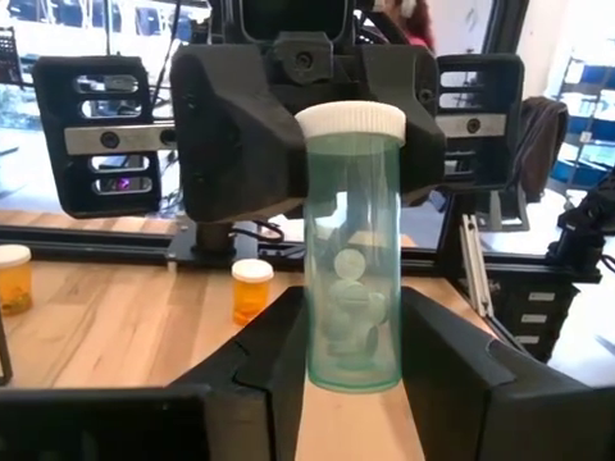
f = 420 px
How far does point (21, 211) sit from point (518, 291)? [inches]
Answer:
33.5 inches.
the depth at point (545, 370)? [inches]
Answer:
2.5 inches.
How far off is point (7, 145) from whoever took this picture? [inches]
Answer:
145.5 inches.
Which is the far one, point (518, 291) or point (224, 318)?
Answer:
Point (518, 291).
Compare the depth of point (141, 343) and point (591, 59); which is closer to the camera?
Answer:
Point (141, 343).
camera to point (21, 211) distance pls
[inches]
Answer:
28.1 inches.
